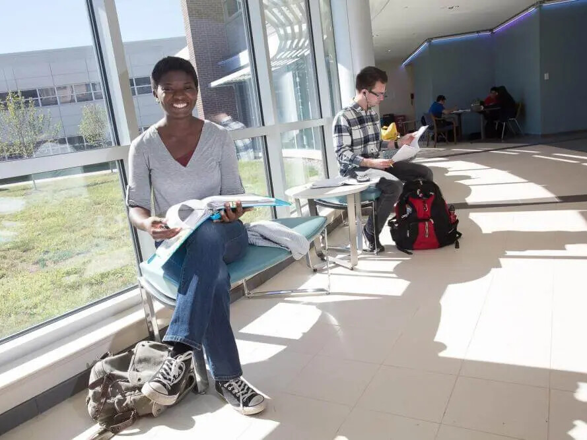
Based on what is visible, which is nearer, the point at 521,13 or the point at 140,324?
the point at 140,324

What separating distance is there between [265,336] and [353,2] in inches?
150

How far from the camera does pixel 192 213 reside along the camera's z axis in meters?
1.80

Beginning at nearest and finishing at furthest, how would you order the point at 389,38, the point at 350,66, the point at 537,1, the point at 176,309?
1. the point at 176,309
2. the point at 350,66
3. the point at 537,1
4. the point at 389,38

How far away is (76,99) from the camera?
225 cm

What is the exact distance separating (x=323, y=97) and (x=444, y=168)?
3.48 m

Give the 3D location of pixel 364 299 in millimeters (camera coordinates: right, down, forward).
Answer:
(411, 462, 2688)

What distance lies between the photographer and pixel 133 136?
7.73 ft

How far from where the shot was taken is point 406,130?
17.1 meters

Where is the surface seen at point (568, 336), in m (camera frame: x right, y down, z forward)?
(1.18, 0.50, 2.01)

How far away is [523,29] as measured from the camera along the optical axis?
10764 millimetres

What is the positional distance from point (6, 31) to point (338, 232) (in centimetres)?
302

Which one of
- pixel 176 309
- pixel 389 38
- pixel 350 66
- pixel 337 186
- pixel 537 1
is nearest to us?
pixel 176 309

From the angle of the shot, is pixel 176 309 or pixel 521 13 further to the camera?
pixel 521 13

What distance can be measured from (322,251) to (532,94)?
9490 millimetres

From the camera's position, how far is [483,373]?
1.80m

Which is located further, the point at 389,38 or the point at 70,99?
the point at 389,38

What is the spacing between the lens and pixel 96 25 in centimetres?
229

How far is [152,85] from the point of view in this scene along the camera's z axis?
2.05m

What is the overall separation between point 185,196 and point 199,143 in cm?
25

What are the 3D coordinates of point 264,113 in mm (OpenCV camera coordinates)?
(-232, -845, 3646)

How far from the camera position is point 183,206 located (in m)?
1.90

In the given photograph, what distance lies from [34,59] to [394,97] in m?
17.8
